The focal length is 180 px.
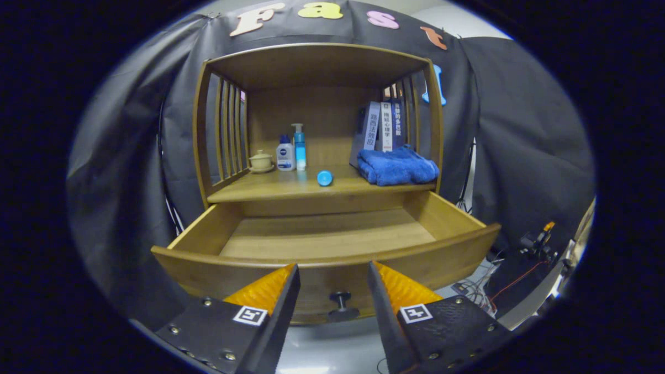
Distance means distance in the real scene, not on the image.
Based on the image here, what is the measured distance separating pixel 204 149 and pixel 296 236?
302 millimetres

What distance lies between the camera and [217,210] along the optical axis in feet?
1.071

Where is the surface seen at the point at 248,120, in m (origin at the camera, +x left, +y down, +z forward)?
(0.324, -0.300, 0.602)

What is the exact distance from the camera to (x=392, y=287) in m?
0.094

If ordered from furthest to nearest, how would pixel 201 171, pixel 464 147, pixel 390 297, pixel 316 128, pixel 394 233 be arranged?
pixel 464 147 > pixel 316 128 > pixel 394 233 > pixel 201 171 > pixel 390 297

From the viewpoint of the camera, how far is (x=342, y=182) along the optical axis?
425mm

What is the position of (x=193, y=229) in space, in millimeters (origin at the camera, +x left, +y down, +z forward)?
(231, 75, 224)

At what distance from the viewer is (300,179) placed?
46.8cm

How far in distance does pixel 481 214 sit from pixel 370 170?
3.447 ft

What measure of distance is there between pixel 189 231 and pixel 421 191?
19.61 inches

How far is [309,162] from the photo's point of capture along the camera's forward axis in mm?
699

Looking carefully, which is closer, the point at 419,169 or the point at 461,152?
the point at 419,169

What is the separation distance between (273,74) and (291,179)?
40.6 centimetres

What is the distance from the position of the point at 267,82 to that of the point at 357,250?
26.00 inches

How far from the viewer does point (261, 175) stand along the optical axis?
21.40 inches

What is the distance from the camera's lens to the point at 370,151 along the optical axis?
19.31 inches

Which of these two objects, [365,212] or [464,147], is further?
[464,147]

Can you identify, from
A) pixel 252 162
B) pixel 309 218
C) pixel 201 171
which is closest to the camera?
pixel 201 171

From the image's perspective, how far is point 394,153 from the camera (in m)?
0.490

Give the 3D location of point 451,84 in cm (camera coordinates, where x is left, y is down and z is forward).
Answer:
(-66.0, -68.2, 68.3)

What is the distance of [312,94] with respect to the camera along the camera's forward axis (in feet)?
2.037

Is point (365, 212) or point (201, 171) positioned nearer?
point (201, 171)

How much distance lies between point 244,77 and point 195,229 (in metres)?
0.521
